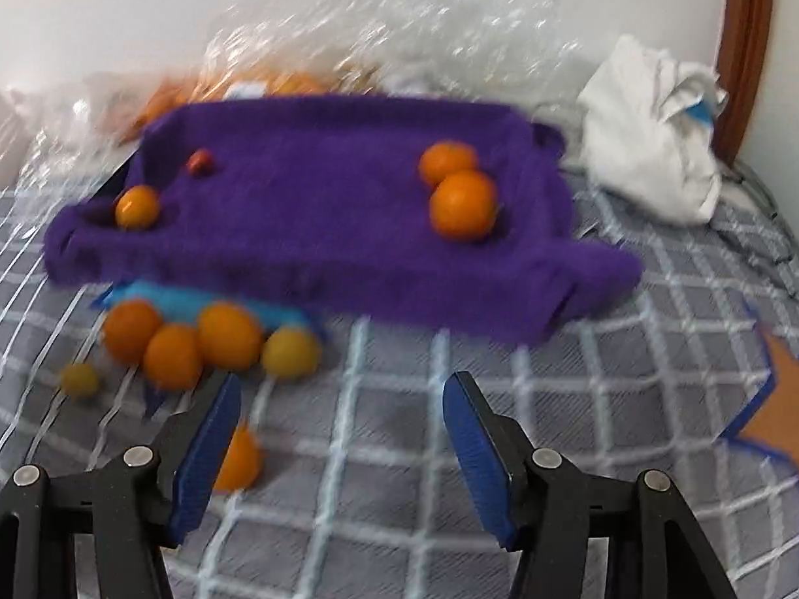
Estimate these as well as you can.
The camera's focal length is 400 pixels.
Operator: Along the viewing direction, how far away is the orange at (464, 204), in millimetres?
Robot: 222 millimetres.
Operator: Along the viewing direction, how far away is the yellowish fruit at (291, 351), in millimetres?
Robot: 188 millimetres.
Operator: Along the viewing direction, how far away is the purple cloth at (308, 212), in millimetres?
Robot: 279 millimetres.
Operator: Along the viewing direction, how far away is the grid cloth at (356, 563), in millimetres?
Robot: 131 millimetres.
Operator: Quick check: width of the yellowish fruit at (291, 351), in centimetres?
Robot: 2.9 centimetres.
